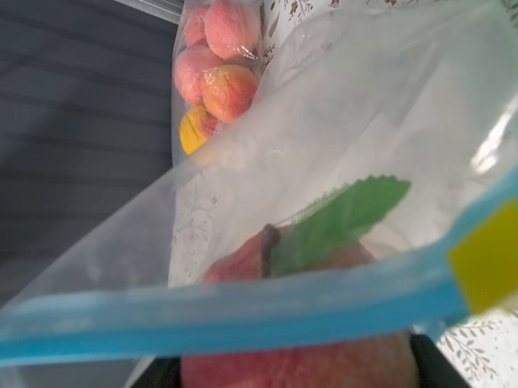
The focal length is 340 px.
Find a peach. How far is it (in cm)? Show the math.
Location: (231, 83)
Opposite edges: (214, 115), (239, 65)
Apparent size = √((239 − 214)² + (115 − 65)²) = 56 px
Actual size ≈ 6.2 cm
Distance = focal length × actual size / apparent size = 340 × 6.2 / 56 = 37.6 cm
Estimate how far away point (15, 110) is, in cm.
52.1
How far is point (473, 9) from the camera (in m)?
0.23
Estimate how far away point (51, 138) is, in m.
0.55
